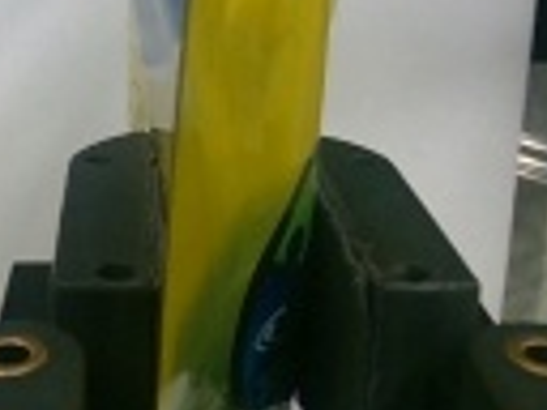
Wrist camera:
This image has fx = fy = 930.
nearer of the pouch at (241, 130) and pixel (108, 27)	the pouch at (241, 130)
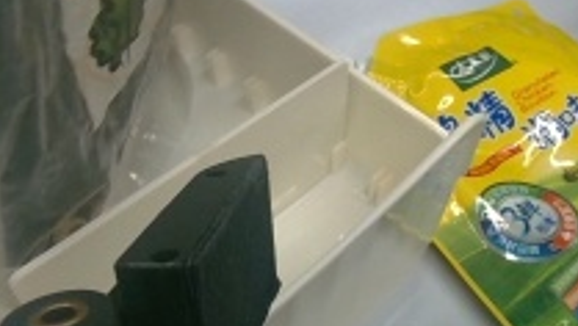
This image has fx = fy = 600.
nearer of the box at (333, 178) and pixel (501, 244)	pixel (501, 244)
